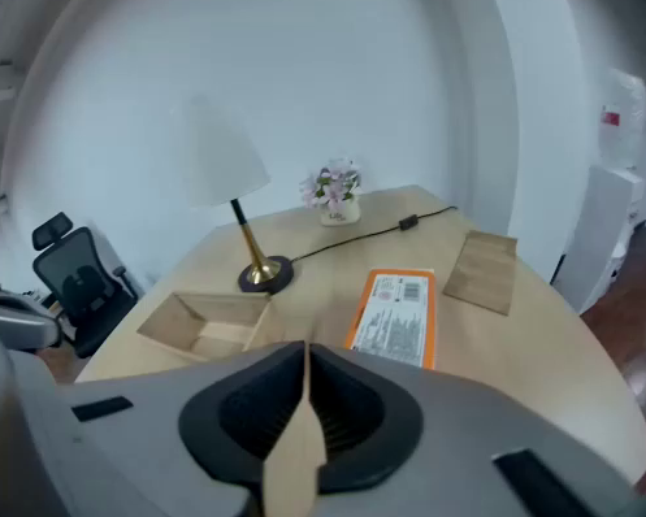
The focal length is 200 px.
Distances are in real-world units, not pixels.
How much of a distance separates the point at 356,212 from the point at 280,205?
14.70 inches

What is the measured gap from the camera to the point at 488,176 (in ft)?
2.001

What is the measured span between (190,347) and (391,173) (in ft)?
2.694

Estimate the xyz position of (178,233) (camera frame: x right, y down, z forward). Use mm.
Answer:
(-741, -126, 860)

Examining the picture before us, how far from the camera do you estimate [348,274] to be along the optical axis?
375 millimetres

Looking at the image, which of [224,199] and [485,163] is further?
[485,163]

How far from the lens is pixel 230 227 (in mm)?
792

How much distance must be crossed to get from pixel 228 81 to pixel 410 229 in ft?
2.665

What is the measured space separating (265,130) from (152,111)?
55.2cm

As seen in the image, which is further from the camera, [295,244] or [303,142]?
[303,142]

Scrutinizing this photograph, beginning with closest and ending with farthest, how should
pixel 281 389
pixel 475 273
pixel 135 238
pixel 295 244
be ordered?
pixel 281 389
pixel 475 273
pixel 295 244
pixel 135 238

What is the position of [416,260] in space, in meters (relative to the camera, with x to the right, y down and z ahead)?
(0.180, 0.005, 0.358)

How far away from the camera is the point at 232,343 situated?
29.0 cm

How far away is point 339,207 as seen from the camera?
53.1 centimetres

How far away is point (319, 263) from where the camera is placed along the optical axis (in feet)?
1.407

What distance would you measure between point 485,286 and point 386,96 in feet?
2.239

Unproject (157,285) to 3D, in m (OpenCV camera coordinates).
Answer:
(-0.541, 0.093, 0.524)

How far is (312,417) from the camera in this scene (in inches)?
7.43

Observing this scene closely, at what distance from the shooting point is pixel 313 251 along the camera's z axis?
473mm

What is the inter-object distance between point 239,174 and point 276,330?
234 millimetres

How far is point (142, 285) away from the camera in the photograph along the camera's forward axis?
1.066 metres

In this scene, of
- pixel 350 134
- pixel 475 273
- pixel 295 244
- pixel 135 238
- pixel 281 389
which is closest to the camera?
pixel 281 389

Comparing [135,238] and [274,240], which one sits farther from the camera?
[135,238]
